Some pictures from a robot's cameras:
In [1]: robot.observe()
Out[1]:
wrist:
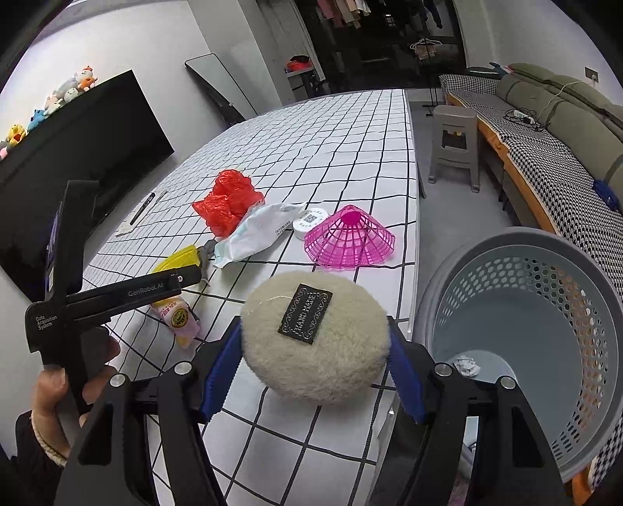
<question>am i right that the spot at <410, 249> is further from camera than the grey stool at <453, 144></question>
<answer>No.</answer>
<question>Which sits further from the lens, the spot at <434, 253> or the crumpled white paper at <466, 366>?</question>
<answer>The spot at <434, 253>.</answer>
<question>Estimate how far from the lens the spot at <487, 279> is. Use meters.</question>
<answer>About 0.237 metres.</answer>
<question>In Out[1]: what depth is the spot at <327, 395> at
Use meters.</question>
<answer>About 0.090 metres.</answer>
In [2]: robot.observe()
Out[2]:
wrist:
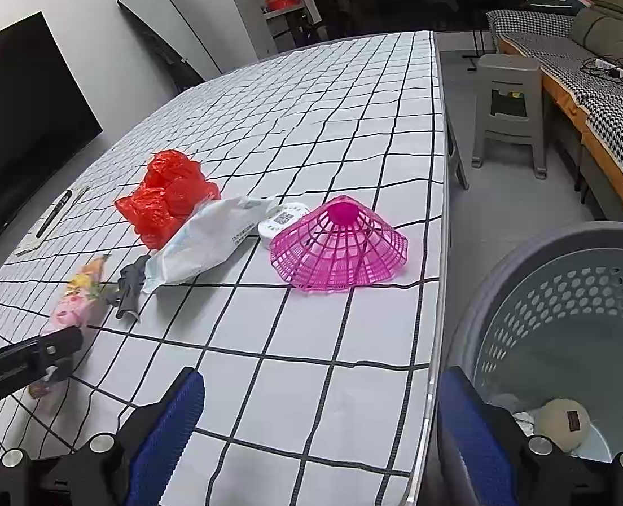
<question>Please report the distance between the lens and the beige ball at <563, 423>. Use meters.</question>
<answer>About 0.272 metres.</answer>
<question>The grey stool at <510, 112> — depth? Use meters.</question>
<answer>About 1.275 metres.</answer>
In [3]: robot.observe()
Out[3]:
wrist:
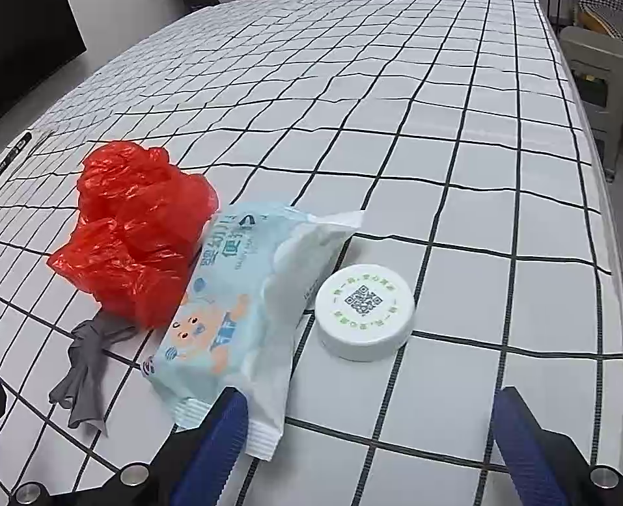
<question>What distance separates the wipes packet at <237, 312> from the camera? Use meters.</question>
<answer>About 0.141 metres.</answer>
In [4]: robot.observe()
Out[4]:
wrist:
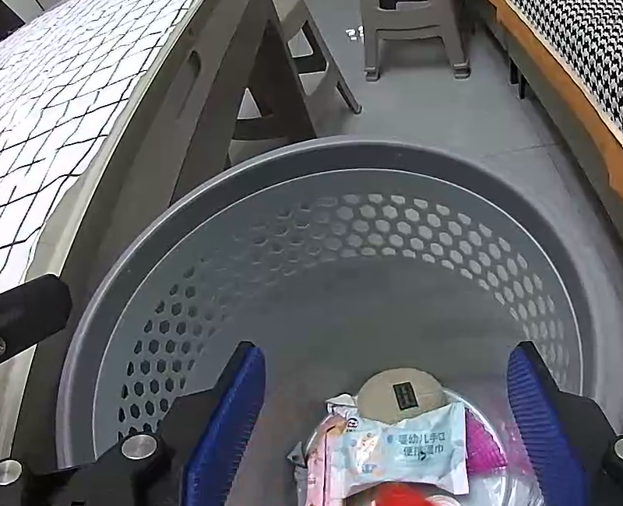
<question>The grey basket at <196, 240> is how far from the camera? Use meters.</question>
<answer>About 0.294 metres.</answer>
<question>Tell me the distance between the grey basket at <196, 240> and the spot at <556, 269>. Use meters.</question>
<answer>About 0.207 metres.</answer>
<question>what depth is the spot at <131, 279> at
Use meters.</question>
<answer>About 0.270 metres.</answer>
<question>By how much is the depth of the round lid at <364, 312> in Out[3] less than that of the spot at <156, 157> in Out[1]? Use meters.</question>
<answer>1.166 metres.</answer>
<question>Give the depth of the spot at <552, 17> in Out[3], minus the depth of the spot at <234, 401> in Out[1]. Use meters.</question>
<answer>2.419 metres.</answer>
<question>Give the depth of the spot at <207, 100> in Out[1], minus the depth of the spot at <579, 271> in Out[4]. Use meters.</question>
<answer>1.561 metres.</answer>
